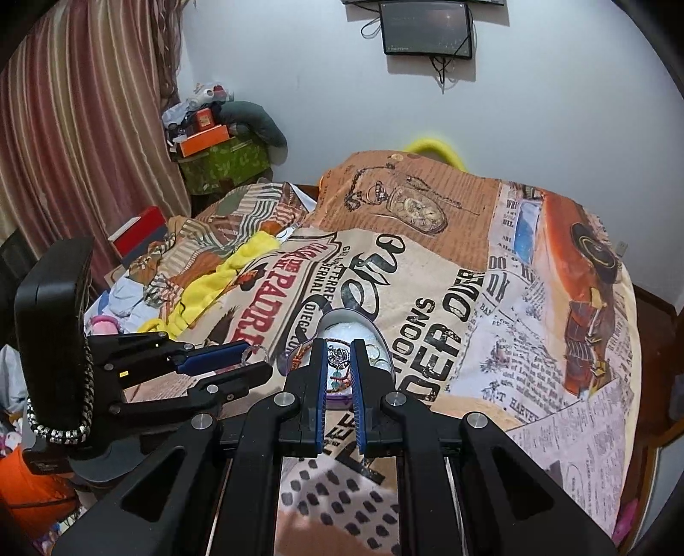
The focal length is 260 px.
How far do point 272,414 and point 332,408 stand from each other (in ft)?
0.59

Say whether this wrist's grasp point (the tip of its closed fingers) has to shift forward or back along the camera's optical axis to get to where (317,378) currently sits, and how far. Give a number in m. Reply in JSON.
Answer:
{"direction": "back", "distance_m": 0.039}

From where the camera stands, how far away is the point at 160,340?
0.16 meters

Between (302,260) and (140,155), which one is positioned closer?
(302,260)

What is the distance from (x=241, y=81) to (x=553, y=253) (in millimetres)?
1868

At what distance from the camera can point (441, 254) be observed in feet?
1.28

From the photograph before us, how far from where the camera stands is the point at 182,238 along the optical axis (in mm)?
828

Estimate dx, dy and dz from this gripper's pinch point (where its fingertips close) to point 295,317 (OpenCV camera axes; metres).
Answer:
(-0.046, 0.005, 0.180)

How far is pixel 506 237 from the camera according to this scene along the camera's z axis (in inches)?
18.73

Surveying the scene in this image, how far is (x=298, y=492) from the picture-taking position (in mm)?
146

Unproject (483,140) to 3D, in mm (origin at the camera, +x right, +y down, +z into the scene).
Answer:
(706, -672, 961)

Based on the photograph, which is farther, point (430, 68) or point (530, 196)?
point (430, 68)

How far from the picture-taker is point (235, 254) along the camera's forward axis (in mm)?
560

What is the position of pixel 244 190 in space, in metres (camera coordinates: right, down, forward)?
(-0.384, -0.403, 1.053)

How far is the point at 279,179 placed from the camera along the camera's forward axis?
1738mm

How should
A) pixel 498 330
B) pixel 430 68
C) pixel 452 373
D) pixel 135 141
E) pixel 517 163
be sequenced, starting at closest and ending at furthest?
pixel 452 373 → pixel 498 330 → pixel 430 68 → pixel 517 163 → pixel 135 141

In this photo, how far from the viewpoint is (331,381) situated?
233 mm

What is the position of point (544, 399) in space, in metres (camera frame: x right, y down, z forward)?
(0.225, 0.123, 0.193)

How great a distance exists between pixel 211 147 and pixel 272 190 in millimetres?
633

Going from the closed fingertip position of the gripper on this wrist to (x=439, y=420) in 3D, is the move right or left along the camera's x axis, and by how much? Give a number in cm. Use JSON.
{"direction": "right", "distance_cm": 3.2}

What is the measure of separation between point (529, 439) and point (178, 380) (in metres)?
0.36

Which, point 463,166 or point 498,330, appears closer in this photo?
point 498,330

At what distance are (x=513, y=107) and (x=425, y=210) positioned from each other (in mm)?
924

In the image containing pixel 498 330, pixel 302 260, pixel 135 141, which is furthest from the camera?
pixel 135 141

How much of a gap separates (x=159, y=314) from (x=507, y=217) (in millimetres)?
919

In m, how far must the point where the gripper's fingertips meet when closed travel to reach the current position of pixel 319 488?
0.12

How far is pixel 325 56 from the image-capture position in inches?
39.60
